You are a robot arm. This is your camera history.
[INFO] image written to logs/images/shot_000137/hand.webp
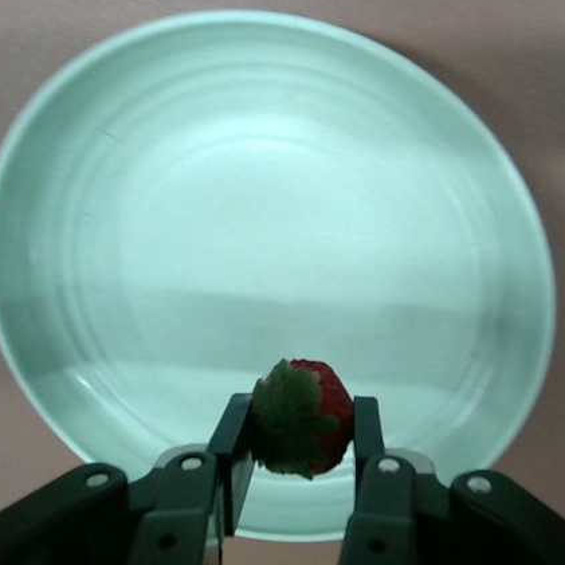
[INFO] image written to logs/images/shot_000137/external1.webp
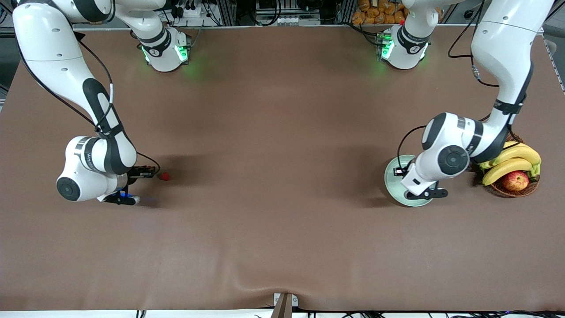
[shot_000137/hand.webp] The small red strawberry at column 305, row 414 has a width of 3cm.
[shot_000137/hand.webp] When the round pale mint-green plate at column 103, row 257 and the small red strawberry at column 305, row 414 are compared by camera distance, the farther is the round pale mint-green plate.
